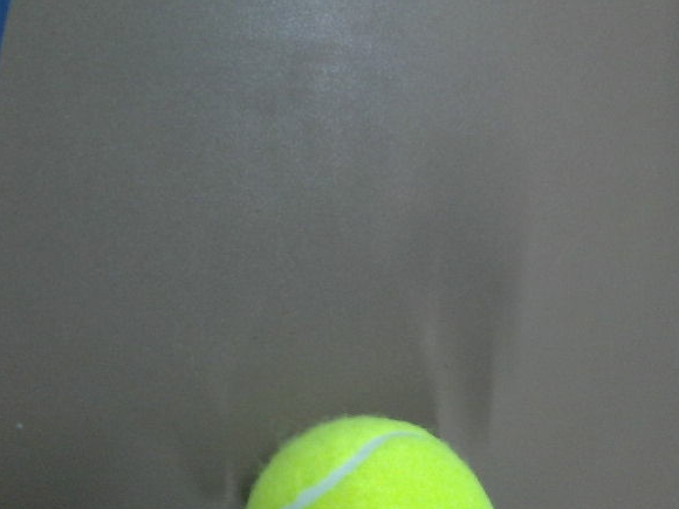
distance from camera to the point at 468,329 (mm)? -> 188 millimeters.
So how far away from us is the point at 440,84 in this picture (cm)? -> That's 18.8 centimeters.
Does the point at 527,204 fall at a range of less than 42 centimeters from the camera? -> yes
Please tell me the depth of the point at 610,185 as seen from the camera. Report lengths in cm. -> That's 20.3 centimeters.
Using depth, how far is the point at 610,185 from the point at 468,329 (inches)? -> They're about 3.1 inches apart.
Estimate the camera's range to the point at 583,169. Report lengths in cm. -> 20.0 centimeters from the camera.
